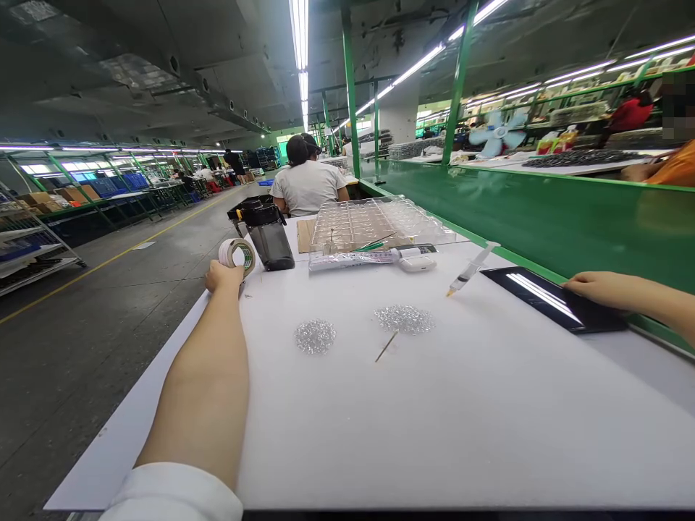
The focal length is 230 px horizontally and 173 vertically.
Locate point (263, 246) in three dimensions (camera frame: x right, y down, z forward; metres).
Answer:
(-0.180, -0.040, 0.465)

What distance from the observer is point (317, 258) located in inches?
17.65

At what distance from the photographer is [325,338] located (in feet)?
0.948

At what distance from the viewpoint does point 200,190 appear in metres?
6.411

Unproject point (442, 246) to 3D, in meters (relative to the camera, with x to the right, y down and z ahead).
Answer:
(0.206, -0.042, 0.565)

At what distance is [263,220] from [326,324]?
0.286 m

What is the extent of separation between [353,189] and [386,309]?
66.73 inches

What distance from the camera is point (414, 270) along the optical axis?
16.91 inches

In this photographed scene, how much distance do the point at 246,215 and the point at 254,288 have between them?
0.187 metres

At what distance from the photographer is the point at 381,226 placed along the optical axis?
0.663 meters

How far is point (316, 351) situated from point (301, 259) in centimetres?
32.3

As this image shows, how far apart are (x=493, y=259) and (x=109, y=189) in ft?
25.845

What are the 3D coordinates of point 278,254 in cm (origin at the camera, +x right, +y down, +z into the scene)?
(-15.3, -1.8, 48.5)

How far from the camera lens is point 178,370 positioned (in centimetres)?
19.1

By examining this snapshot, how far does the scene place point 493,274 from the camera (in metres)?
0.421

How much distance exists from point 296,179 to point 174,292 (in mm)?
1604

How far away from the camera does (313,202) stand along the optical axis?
132.0 cm

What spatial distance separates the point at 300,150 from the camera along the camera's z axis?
1247 millimetres
